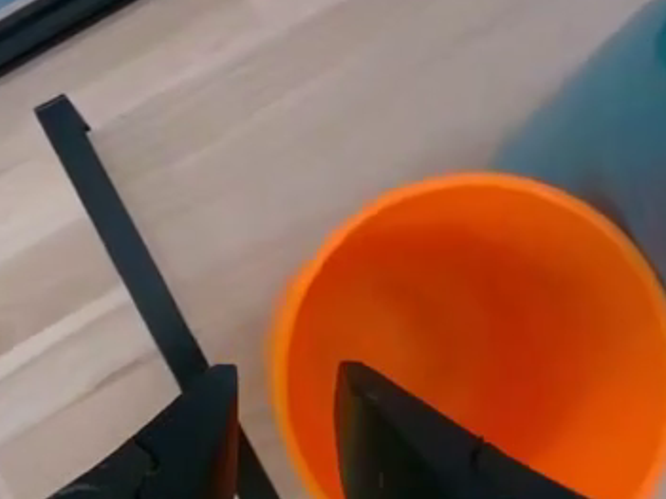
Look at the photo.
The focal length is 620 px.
Q: What is the true 3D distance from point <42, 120> to point <268, 44>? Tell me briefly.
A: I get 8.5 centimeters.
Q: Is point <167, 494> located more distant from the camera compared to point <467, 73>?
A: no
Q: what depth is point <268, 44> at
Tell me briefly.
A: The camera is 22.1 centimeters from point <268, 44>.
Q: Is point <42, 120> nearer the camera than point <257, 99>, or is it the reverse? Tell me briefly.
A: Going with point <42, 120>.
Q: From point <467, 73>, how far is point <54, 133>? Tell me briefly.
A: roughly 14.4 centimeters
